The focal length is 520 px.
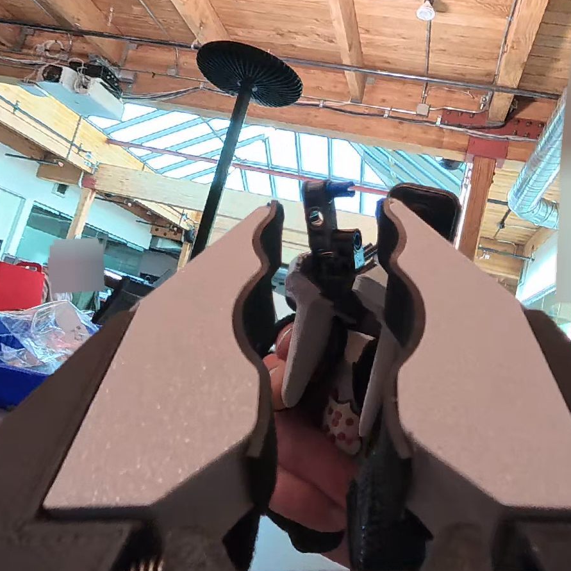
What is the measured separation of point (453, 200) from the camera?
0.947 ft

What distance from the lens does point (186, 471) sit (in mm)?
69

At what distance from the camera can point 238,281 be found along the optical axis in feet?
0.335

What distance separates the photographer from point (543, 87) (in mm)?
3932

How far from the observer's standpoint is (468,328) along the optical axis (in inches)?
3.43

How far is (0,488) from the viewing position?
0.229ft

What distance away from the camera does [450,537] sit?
0.193ft

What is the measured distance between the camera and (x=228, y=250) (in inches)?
4.37
